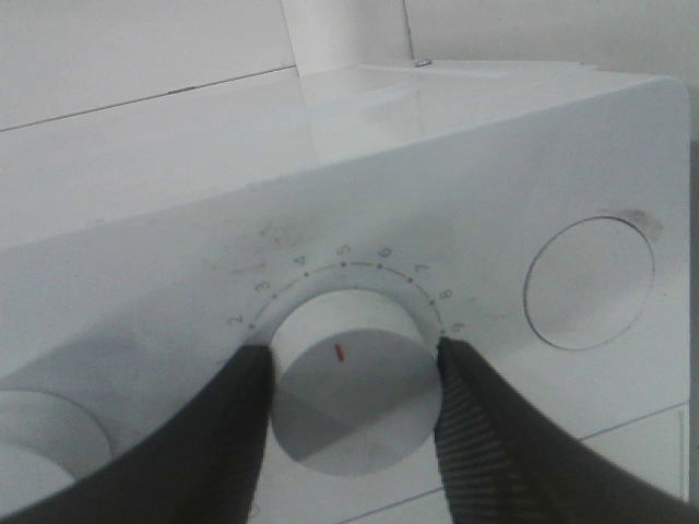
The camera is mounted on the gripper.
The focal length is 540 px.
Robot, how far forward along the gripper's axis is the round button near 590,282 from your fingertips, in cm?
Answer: Something like 1.7 cm.
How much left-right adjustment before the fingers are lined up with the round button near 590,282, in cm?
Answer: Close to 5.8 cm to the right.
